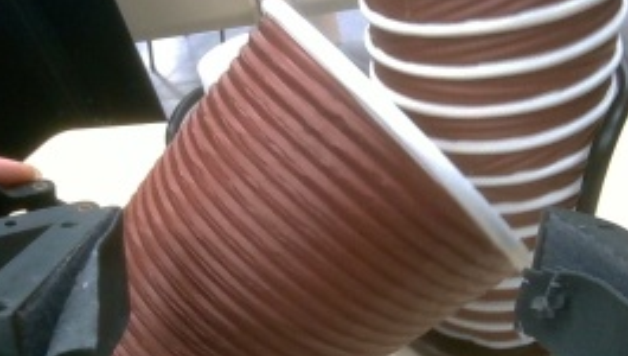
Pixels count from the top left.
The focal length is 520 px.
How far away does the spot at (434, 304) sit from the point where this was shot? Answer in a sentence.
Answer: The camera is 4.6 inches from the spot at (434, 304).
How far away does the spot at (88, 316) sit from the point where this was shot? Answer in a sentence.
Answer: The camera is 2.6 inches from the spot at (88, 316).
How far away does the spot at (273, 210) sit from the point where this was shot? Answer in a sentence.
Answer: The camera is 4.3 inches from the spot at (273, 210).
How far away does the spot at (351, 288) sit from the point where this was shot? Answer in a sentence.
Answer: The camera is 4.3 inches from the spot at (351, 288).
How far away does the spot at (588, 295) sit from the point where this was shot? Answer in a sentence.
Answer: The camera is 3.3 inches from the spot at (588, 295).
How far away does the spot at (359, 93) sit from the point where this was shot? Answer in a sentence.
Answer: The camera is 3.9 inches from the spot at (359, 93).
